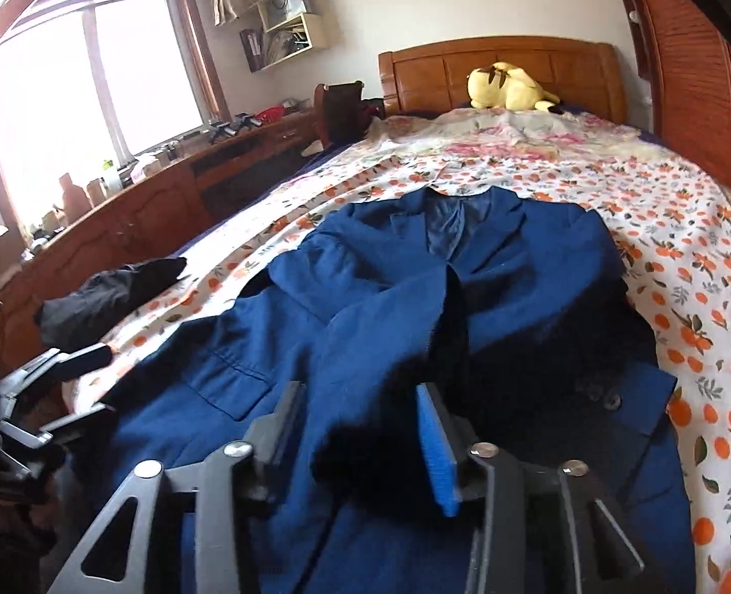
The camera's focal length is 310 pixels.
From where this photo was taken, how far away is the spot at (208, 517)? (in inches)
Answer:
1.7 in
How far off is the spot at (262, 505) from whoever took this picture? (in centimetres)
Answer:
5.4 cm
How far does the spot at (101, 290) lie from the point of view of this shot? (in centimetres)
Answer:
43.4 cm
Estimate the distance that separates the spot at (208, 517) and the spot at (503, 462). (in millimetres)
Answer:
67 mm
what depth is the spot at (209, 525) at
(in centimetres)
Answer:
4.2 cm
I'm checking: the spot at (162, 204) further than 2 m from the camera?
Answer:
No
